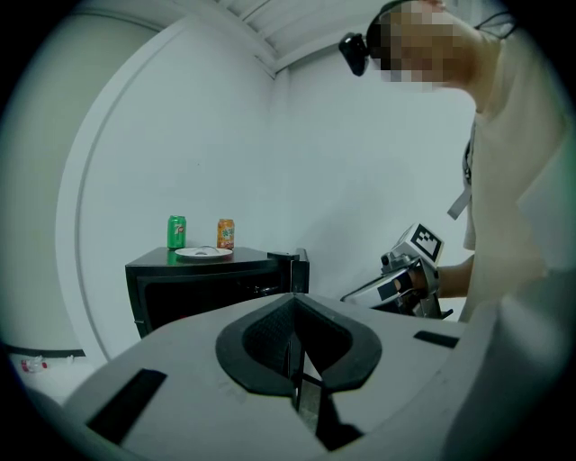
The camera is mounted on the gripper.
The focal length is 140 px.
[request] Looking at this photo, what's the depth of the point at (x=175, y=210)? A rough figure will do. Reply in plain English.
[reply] Approximately 478 millimeters.
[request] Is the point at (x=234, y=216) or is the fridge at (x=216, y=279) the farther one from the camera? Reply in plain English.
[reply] That's the point at (x=234, y=216).
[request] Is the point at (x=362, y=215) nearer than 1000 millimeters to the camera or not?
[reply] Yes
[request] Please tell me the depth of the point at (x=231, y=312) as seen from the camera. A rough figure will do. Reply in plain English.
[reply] It's roughly 72 millimeters from the lens.
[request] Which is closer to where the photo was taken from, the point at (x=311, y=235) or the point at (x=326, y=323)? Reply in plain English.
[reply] The point at (x=326, y=323) sits closer.
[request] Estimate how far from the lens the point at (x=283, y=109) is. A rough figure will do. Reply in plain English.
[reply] Close to 869 millimeters.
